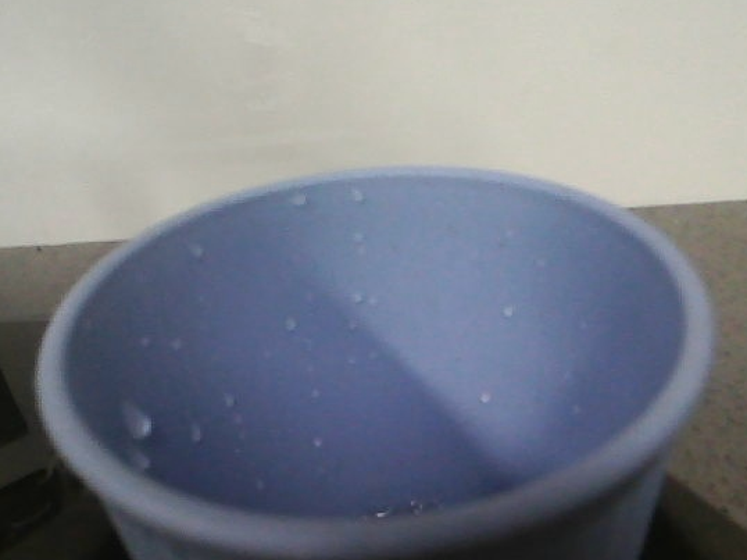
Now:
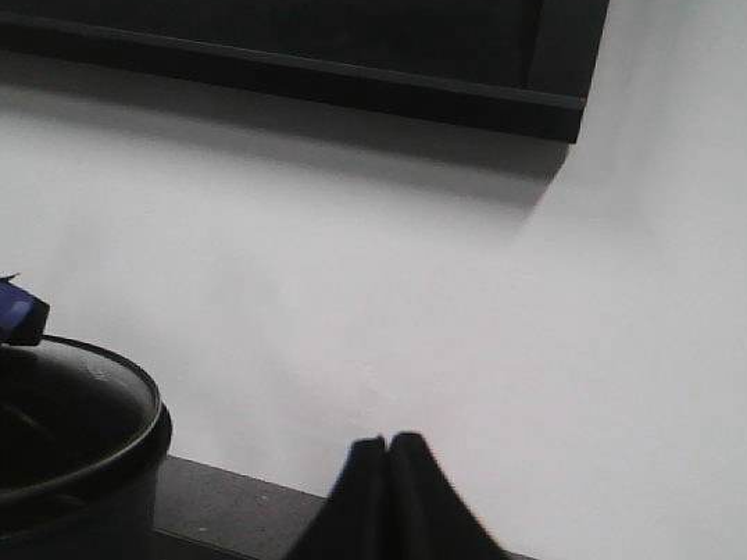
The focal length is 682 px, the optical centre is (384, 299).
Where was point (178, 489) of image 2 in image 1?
[49, 277]
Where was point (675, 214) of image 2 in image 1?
out of view
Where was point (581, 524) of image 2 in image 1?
[599, 147]
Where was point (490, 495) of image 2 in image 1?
[465, 150]
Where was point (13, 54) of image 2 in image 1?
out of view
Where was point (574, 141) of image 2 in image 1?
out of view
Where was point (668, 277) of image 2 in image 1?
out of view
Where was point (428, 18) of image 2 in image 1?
out of view
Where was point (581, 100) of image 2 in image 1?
out of view
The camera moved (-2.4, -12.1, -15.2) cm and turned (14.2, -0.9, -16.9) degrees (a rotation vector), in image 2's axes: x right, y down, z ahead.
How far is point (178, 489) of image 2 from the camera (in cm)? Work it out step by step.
Same point in image 1: (49, 277)
Lens distortion: small
Corrected for the turn = (49, 277) rotated by (-14.2, 0.9, 16.9) degrees = (56, 349)
Shift in y = 349 - 489 = -140 px
Pixels from centre = 349 - 299 = 50 px
Depth = (focal length * move down - pixels from centre * move ahead) / shift = (682 * (-12.1) - 50 * (-15.2)) / (-140) = (-8252.2 - (-760)) / (-140) = -7492.2 / (-140) = 53.5 cm
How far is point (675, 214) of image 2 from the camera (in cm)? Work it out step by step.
Same point in image 1: out of view, so can't triangulate
Depth by eye: about 44.9 cm
